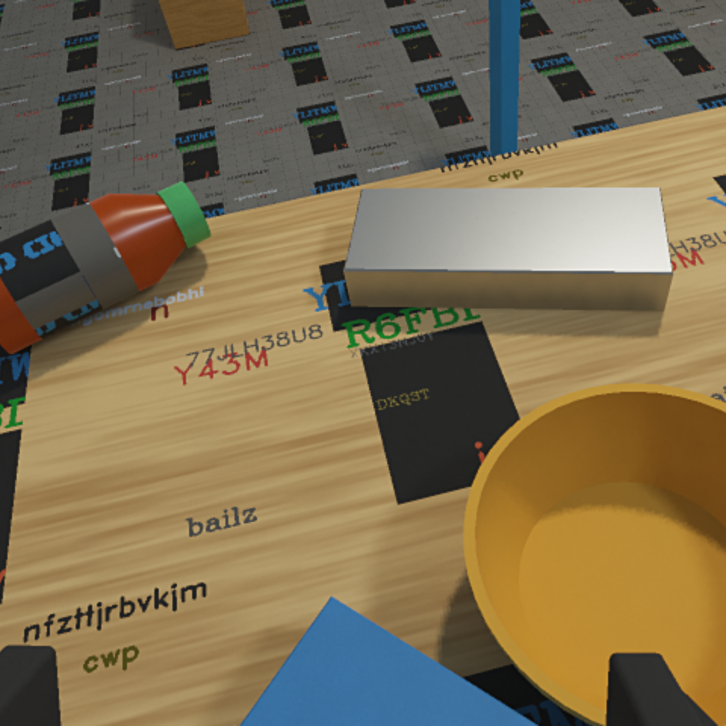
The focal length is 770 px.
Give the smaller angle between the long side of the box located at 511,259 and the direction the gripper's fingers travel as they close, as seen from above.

5 degrees

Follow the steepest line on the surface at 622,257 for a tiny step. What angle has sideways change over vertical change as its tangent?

90 degrees

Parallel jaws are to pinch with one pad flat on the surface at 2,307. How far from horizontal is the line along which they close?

30 degrees

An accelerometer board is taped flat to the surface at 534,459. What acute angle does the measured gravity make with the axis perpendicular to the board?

70 degrees

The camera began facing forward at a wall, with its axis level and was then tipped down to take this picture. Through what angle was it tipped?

51 degrees

